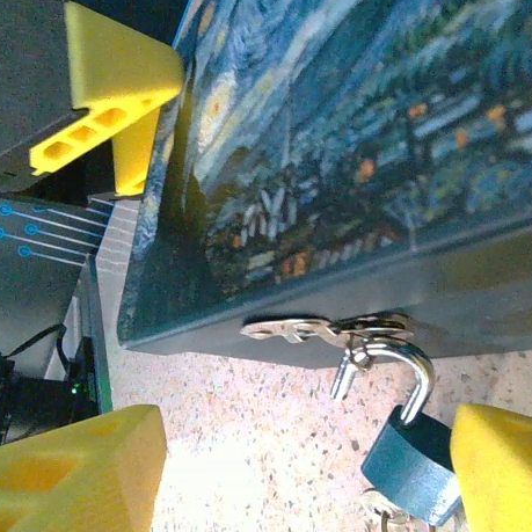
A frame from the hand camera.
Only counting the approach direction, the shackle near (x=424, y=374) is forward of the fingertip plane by 1 centimeter.
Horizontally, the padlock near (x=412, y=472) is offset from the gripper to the right.
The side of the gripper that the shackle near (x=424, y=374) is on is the right.
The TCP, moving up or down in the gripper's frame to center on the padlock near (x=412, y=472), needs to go 2.0 cm down.
